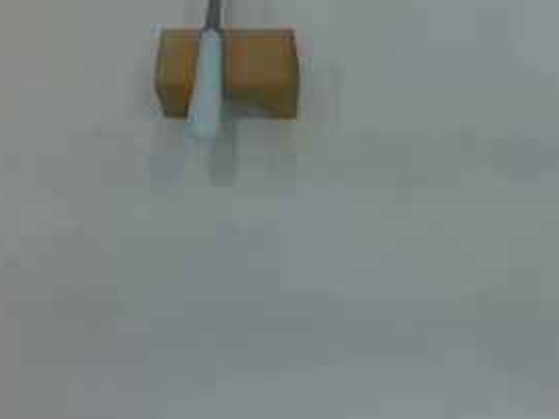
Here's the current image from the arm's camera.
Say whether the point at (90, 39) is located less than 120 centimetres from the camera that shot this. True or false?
True.
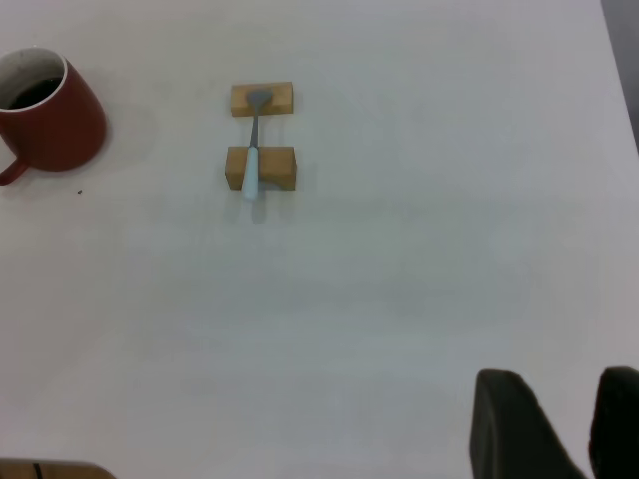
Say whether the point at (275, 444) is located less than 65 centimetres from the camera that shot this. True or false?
True.
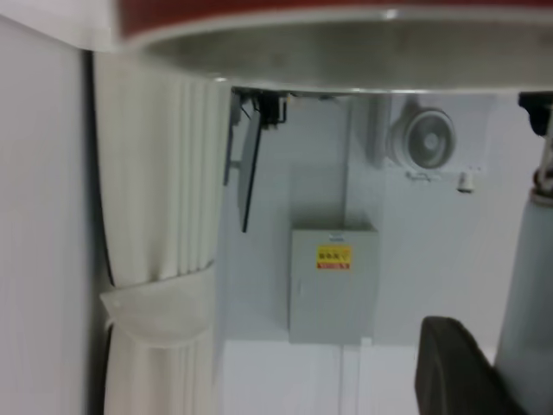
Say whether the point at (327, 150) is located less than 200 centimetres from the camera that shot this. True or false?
False.
